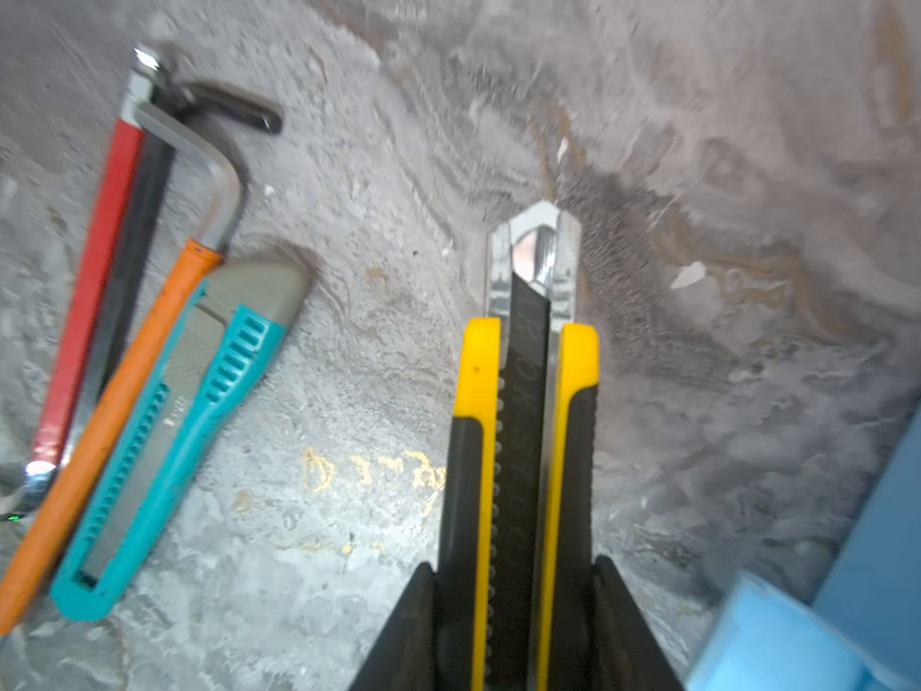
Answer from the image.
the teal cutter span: 0.155 m
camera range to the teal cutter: 0.142 m
